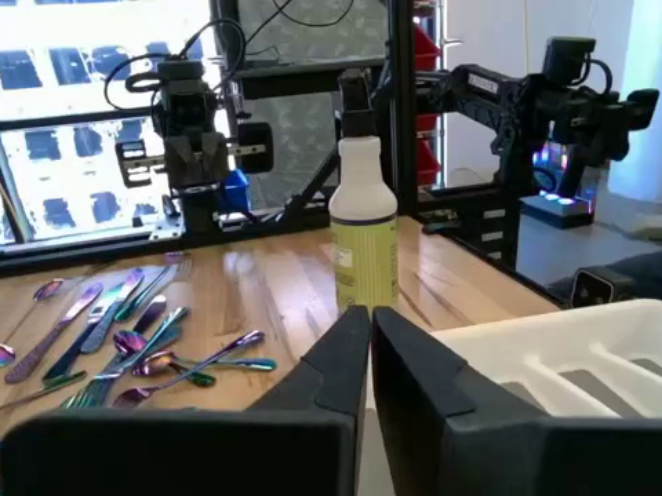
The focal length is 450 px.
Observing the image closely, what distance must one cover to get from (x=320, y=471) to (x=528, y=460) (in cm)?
1.7

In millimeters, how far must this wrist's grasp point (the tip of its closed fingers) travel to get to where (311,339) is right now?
353

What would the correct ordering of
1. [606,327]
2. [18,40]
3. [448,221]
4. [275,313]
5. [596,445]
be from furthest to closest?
[18,40] → [448,221] → [275,313] → [606,327] → [596,445]

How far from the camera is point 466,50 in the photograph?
2.638 meters

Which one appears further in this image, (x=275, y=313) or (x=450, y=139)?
(x=450, y=139)

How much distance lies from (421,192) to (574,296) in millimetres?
478

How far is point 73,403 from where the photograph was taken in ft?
1.233

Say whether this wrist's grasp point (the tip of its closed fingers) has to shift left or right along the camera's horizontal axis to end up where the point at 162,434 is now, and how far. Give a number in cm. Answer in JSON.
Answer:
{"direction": "left", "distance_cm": 2.3}

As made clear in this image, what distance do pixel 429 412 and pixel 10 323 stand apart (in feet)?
1.995

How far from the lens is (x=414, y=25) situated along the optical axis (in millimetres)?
743

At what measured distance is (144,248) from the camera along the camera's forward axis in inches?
28.00

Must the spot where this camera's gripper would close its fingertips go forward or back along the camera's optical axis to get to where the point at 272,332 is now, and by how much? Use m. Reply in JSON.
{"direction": "forward", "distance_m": 0.360}

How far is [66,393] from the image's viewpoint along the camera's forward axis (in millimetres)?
389

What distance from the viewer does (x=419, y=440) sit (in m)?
0.066

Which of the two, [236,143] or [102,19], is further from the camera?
[102,19]

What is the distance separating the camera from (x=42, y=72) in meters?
2.322

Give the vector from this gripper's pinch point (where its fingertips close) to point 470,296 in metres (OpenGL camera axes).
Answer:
(0.148, -0.035, -0.392)

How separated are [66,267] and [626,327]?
0.726 metres

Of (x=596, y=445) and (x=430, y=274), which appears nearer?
(x=596, y=445)

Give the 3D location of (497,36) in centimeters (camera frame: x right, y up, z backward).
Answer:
(97.5, 124.2, -262.0)

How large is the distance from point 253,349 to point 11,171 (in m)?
2.661

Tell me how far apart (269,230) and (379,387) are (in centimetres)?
69.1

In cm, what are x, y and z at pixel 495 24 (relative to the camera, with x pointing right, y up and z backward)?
(95.8, 130.3, -259.5)

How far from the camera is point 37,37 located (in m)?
2.270

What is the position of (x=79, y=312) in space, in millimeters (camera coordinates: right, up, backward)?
(-308, -78, -540)

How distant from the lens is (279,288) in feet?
1.862

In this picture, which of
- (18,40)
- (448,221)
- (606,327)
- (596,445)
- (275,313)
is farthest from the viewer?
(18,40)
